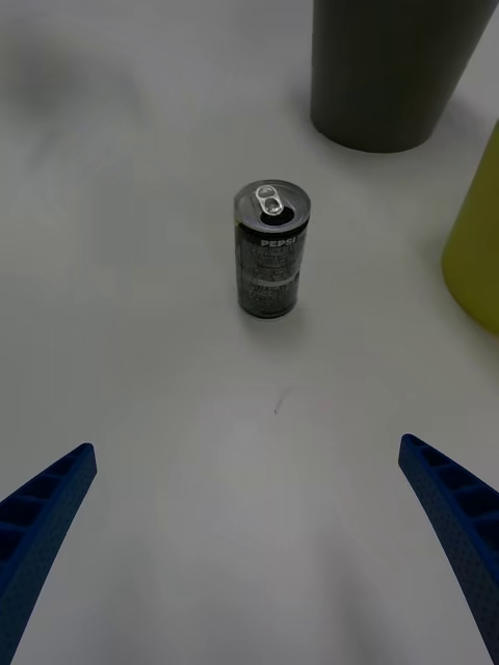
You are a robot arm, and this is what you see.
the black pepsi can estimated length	11cm
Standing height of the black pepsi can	10cm
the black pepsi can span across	5cm
